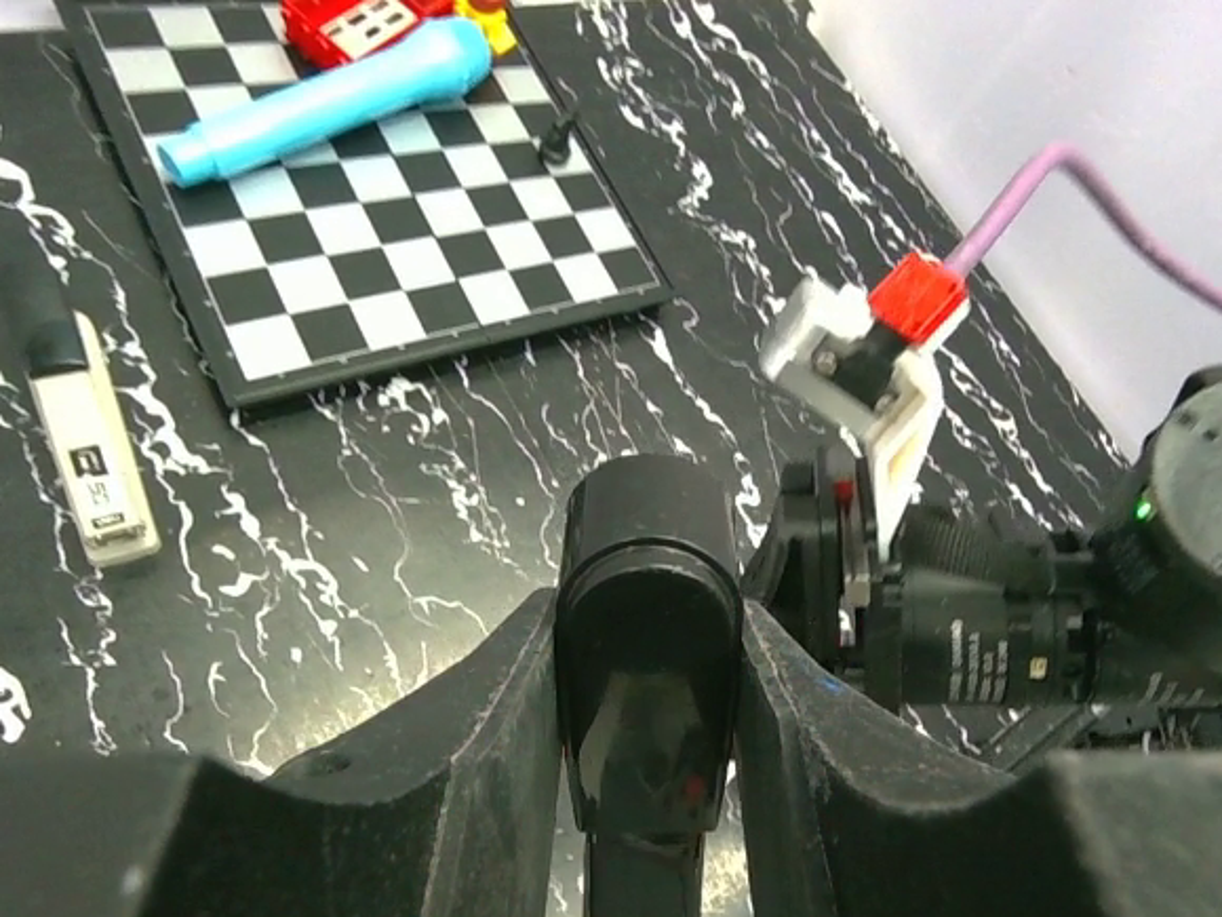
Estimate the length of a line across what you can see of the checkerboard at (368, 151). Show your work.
Real span ≈ 30.1 cm
Edge pixels: (143, 207), (556, 105)
Span in pixels = √((556 - 143)² + (207 - 105)²) = 425 px
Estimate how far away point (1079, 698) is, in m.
0.250
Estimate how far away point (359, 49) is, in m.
0.569
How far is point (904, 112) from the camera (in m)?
0.839
